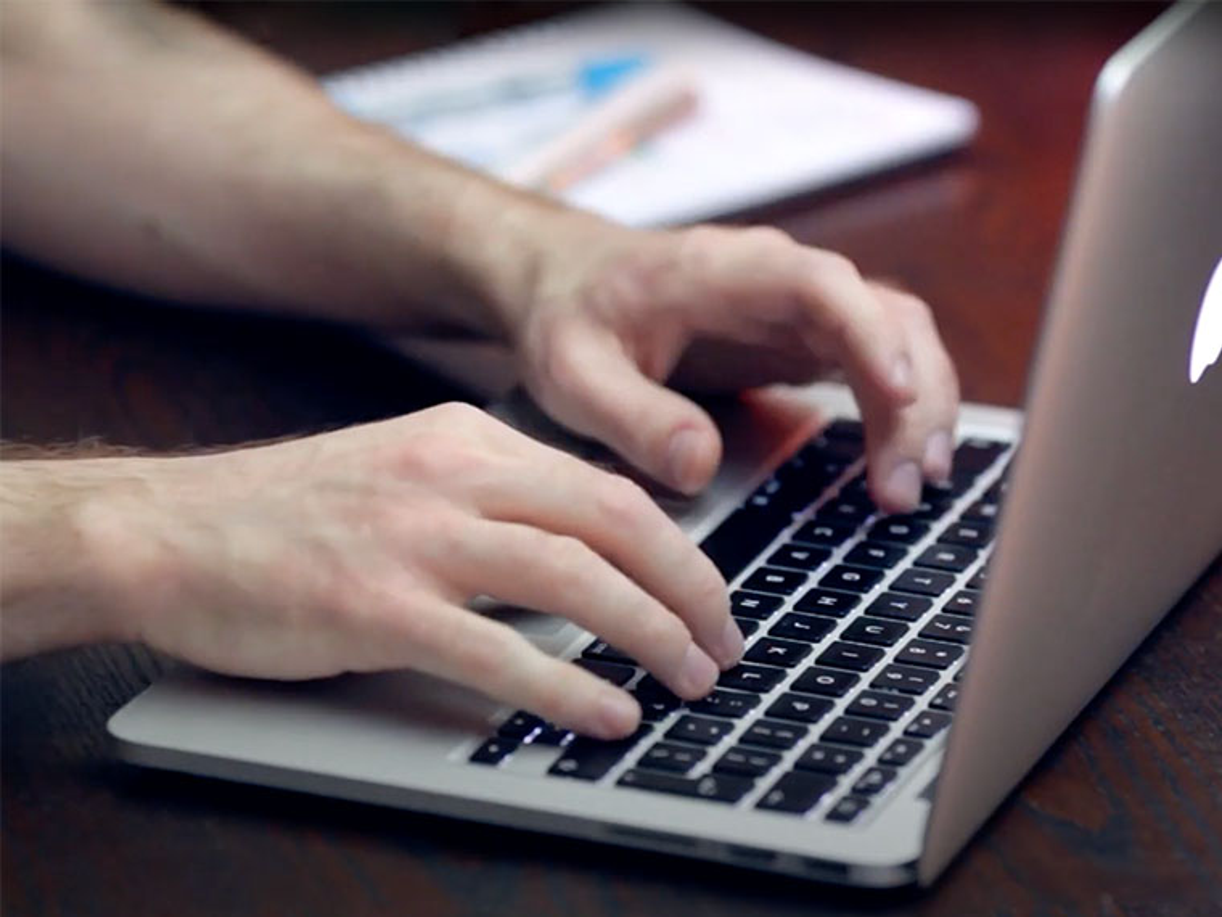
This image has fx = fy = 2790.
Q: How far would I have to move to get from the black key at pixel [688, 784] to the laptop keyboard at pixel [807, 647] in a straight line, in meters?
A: 0.077
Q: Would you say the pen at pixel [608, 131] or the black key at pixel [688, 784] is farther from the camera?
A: pen
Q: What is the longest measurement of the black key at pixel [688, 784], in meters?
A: 0.034
